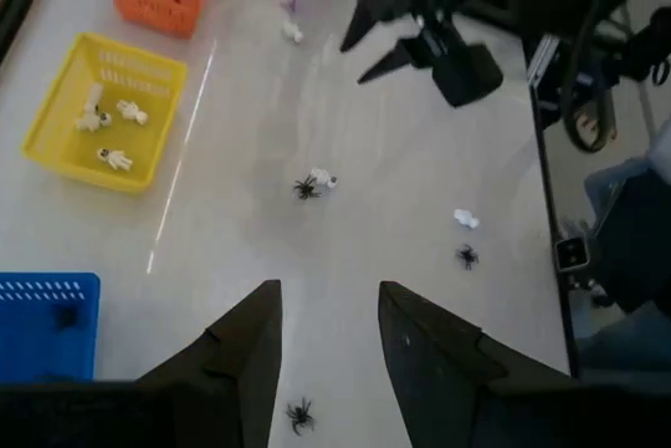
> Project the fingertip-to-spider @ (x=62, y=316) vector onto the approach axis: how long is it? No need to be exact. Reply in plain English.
Roughly 22 cm ahead of the tips.
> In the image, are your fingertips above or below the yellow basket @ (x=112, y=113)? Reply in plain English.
In the image, the fingertips are below the yellow basket @ (x=112, y=113).
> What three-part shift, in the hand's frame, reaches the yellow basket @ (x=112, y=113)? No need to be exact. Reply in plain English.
Move the gripper 21 cm to the left, 2 cm up and 36 cm forward.
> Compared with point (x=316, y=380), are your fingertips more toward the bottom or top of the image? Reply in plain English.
The fingertips are closer to the top edge than point (x=316, y=380).
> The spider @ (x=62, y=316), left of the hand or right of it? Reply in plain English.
Hmm, left.
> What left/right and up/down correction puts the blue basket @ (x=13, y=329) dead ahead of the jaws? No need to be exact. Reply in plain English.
Shift 26 cm to the left and 15 cm down.
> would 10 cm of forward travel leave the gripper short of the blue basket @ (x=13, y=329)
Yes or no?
Yes.
